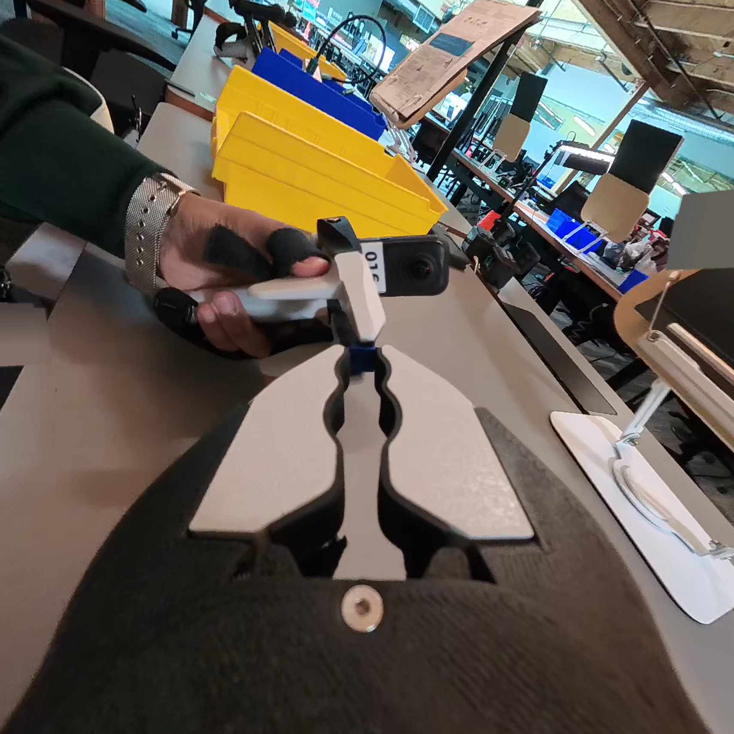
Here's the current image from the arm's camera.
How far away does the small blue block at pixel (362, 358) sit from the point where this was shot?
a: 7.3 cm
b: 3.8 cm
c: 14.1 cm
c: 14.1 cm

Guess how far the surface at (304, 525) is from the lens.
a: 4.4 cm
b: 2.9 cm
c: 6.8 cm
c: 6.8 cm

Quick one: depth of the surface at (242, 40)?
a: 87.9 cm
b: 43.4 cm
a: 87.9 cm

